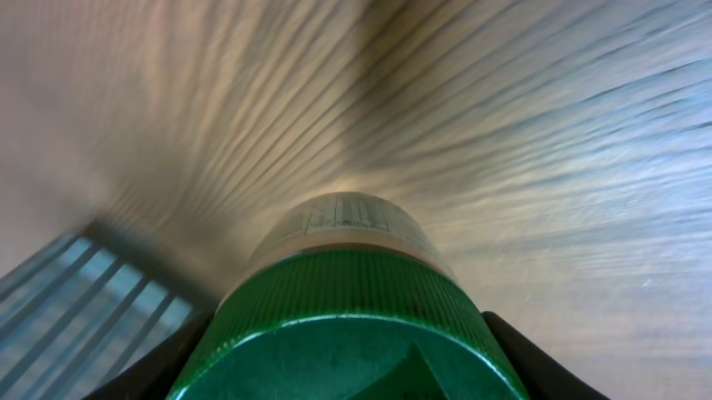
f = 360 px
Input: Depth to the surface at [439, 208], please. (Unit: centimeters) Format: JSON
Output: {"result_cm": 19.0}
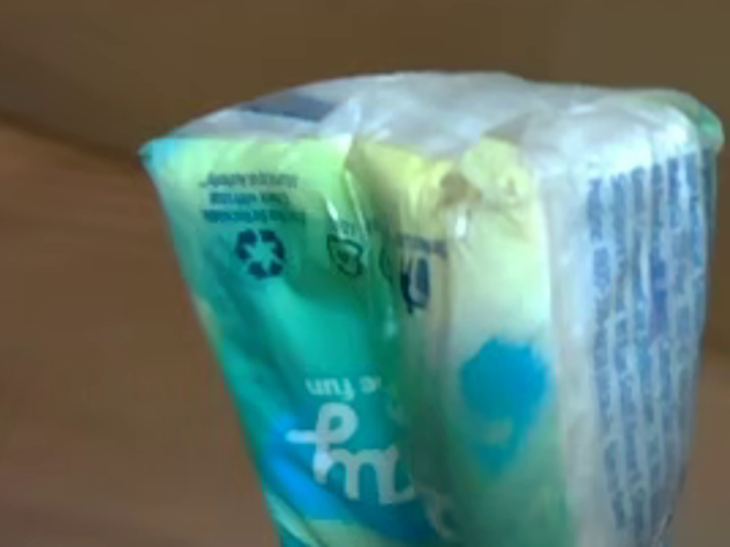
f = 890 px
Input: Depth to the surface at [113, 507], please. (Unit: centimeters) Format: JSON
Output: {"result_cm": 37.2}
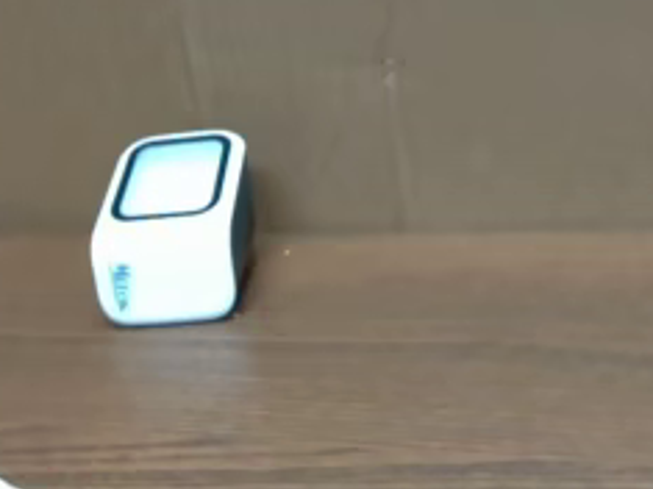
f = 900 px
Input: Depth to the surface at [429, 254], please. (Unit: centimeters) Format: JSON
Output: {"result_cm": 62.1}
